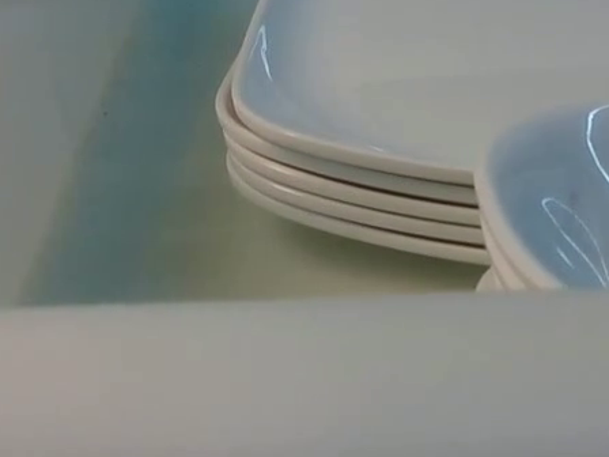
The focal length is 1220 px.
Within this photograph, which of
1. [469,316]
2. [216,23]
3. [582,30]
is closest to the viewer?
[469,316]

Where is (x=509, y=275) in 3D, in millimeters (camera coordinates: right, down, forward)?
(43, 10, 254)

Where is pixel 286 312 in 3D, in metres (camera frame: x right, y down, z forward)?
(-0.002, 0.010, 0.146)

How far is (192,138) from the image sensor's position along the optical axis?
478 millimetres

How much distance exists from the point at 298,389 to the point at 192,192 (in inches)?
12.47

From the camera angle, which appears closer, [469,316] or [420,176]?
[469,316]

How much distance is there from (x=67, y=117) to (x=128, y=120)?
0.030 metres

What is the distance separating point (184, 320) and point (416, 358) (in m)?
0.028

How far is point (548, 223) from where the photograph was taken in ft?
0.932

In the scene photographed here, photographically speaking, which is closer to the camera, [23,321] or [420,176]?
[23,321]

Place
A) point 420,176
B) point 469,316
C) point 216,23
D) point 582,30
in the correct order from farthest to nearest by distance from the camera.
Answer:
1. point 216,23
2. point 582,30
3. point 420,176
4. point 469,316

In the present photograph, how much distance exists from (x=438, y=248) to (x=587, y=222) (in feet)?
0.213

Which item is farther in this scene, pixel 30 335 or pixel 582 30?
pixel 582 30

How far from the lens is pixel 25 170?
425 mm

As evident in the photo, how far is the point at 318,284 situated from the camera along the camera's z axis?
39.4 centimetres

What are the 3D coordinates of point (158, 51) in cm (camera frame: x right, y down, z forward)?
(-6.0, -7.4, 53.7)

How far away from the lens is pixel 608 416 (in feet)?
0.415

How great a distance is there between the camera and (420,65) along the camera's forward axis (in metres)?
0.434

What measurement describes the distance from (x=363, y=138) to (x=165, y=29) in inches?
7.33

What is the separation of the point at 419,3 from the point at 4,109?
156 millimetres

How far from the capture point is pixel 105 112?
1.637 ft

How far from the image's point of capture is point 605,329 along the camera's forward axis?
13.6 cm

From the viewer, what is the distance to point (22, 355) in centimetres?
14.3
